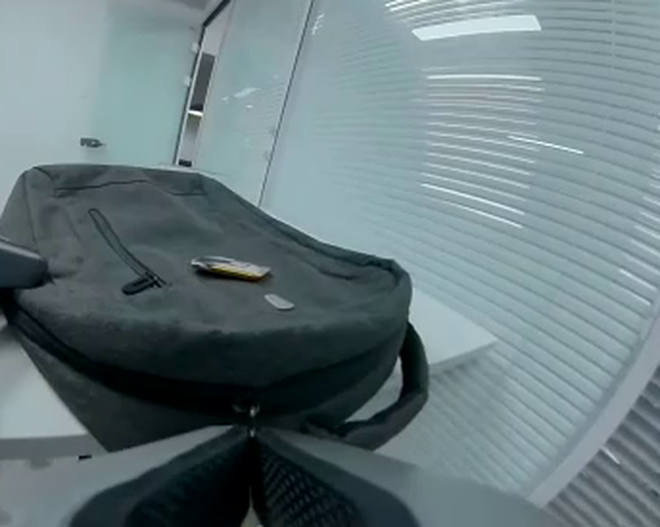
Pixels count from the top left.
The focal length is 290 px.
Q: Check whether the distance from the camera to point 202,104 exceeds 1.3 m. Return a boolean.
A: true
Q: Along the viewing direction, how far away is point 307,380, in meters?
A: approximately 0.127 m
Q: Depth reading at point 14,94, in meters?
A: approximately 1.417 m
Q: How much distance separates the camera from point 434,213, in meters?
A: approximately 0.595 m
Q: Say the depth of point 229,173. (Unit: meters)
A: approximately 1.366 m
Q: Which has more distance from the camera: point 377,361 or point 296,328?
A: point 377,361
